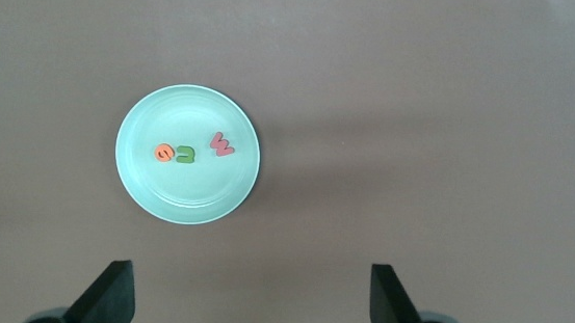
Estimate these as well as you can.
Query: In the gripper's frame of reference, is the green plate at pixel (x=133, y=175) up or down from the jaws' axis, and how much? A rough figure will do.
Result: down 2 inches
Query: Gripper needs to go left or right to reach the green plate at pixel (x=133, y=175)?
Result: left
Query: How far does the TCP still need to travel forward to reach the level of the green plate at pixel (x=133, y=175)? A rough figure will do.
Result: approx. 16 inches
